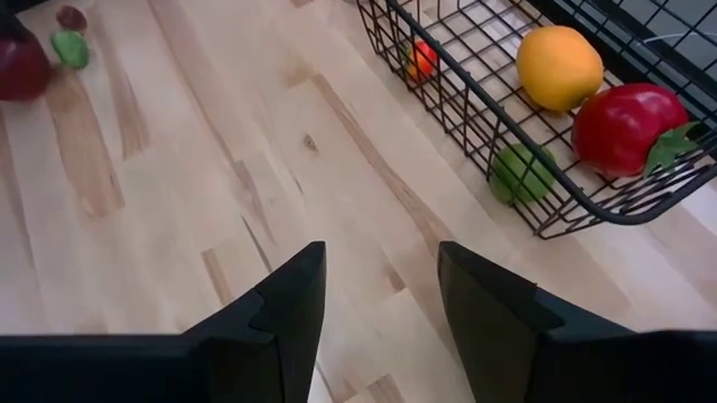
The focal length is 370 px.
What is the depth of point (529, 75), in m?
0.31
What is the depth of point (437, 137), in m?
0.33
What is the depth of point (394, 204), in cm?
30.6
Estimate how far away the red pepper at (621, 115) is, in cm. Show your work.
Actual size ≈ 5.7 cm
Edge pixels: (606, 90), (647, 159)
Size in the image = sqrt((647 - 606)^2 + (159 - 90)^2) = 80 px
Depth = focal length * actual size / size in the image = 370 * 5.7 / 80 = 26.4 cm
